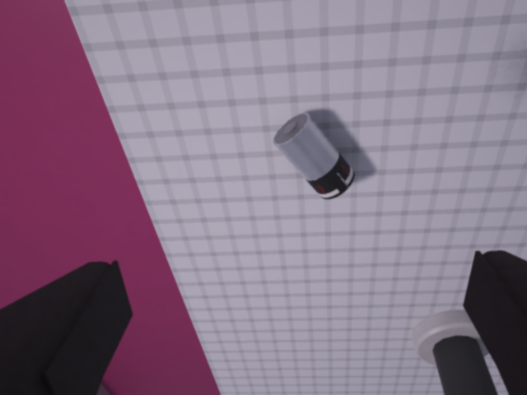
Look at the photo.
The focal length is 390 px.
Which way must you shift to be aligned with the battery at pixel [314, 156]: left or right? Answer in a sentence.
In this image, the battery at pixel [314, 156] sits on the gripper's right.
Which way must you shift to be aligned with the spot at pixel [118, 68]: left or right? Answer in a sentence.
In this image, the spot at pixel [118, 68] sits on the gripper's left.
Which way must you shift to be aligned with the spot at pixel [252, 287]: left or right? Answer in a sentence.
In this image, the spot at pixel [252, 287] sits on the gripper's left.
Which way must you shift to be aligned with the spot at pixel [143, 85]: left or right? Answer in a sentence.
In this image, the spot at pixel [143, 85] sits on the gripper's left.
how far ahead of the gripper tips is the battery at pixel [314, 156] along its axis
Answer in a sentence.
Measured along the approach axis, the fingertips are short of the battery at pixel [314, 156] by 0.187 meters.
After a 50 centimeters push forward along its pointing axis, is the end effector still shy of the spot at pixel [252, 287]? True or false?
False.
